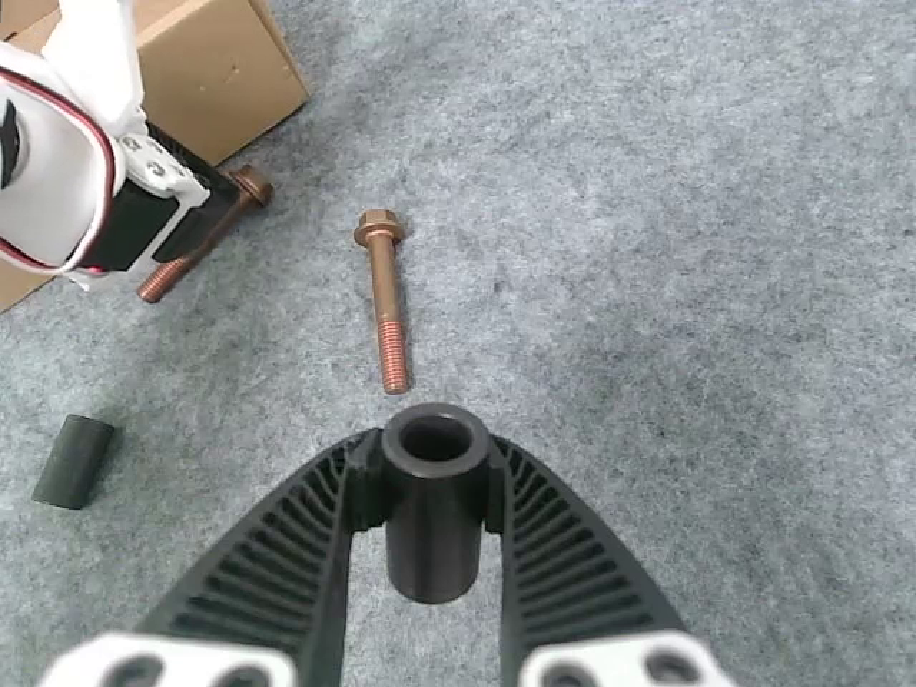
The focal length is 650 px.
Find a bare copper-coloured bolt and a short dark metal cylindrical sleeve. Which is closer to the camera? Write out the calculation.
Bare copper-coloured bolt: at (379, 229), depth ≈ 25.5 cm
Short dark metal cylindrical sleeve: at (434, 442), depth ≈ 13.0 cm
Comparison: 13.0 < 25.5
Closer: short dark metal cylindrical sleeve
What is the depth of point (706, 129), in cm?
25.3
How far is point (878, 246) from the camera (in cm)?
22.2
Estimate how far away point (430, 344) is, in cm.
24.5
